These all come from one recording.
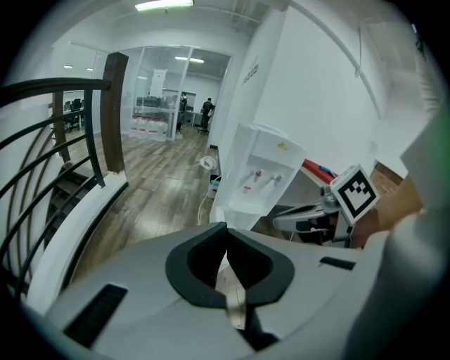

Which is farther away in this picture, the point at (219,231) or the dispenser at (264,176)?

dispenser at (264,176)

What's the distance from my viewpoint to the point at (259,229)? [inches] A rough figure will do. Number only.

39

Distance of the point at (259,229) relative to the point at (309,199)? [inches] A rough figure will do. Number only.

35

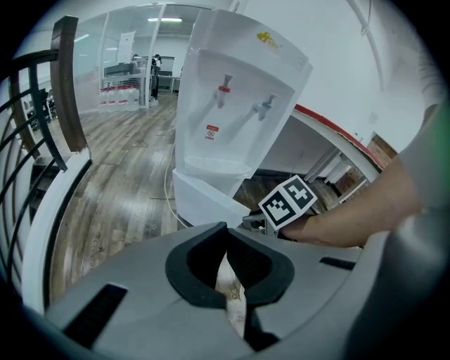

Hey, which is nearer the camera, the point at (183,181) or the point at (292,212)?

point at (292,212)

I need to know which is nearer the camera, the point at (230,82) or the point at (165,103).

point at (230,82)

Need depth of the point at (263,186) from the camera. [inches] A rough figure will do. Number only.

42

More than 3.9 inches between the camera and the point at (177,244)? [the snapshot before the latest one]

no

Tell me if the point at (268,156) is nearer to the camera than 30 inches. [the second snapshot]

no

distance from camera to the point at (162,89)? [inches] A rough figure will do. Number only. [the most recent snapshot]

142

